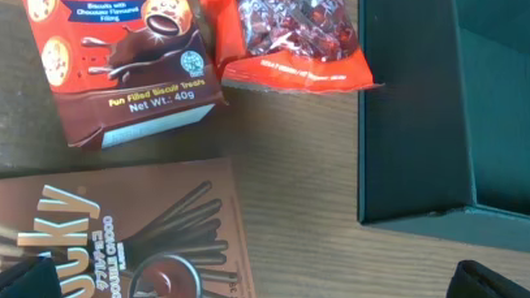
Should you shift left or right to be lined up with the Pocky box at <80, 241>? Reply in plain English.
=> I'd say left.
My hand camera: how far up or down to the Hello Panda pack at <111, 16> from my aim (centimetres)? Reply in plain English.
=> Go 3.5 cm up.
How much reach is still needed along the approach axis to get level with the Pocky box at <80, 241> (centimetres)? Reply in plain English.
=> The Pocky box at <80, 241> is 6.6 cm ahead.
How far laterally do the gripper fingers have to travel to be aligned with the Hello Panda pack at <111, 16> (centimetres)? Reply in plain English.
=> It's 6.3 cm left.
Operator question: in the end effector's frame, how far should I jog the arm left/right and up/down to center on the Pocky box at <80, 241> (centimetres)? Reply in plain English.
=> Move 7.0 cm left and 4.6 cm down.
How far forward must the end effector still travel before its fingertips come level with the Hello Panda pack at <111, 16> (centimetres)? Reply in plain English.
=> About 12.4 cm, forward only.
